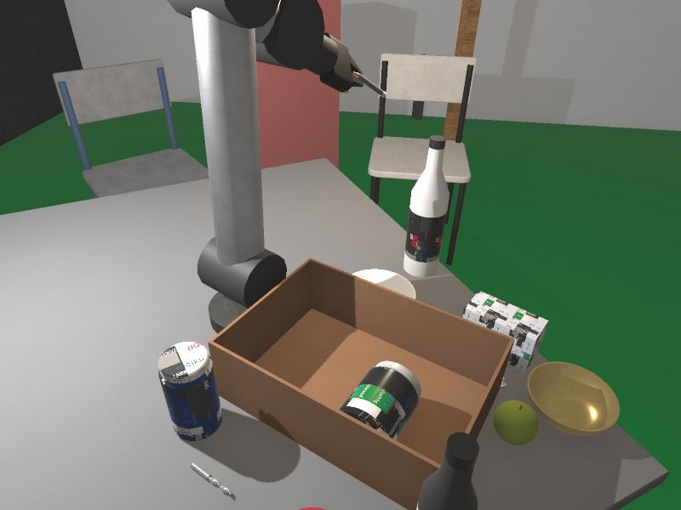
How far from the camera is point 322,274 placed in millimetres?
897

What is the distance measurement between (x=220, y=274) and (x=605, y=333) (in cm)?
170.5

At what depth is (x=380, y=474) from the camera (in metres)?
0.64

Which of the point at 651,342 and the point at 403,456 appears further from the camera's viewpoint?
the point at 651,342

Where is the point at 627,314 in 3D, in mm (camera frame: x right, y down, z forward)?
(1203, 251, 2037)

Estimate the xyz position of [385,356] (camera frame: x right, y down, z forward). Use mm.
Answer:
(79, 180, 859)

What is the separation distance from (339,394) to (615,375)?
1412 millimetres

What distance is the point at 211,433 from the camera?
0.72 metres

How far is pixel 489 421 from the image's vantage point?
0.76 meters

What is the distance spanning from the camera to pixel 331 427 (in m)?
0.65

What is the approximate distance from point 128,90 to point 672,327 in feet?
7.95

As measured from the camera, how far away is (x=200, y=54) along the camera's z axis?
65.5 centimetres

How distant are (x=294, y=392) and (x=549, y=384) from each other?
0.43 metres

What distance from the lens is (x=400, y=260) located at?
1106mm

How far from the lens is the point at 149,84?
80.40 inches

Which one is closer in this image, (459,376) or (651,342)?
(459,376)

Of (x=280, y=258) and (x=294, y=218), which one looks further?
(x=294, y=218)
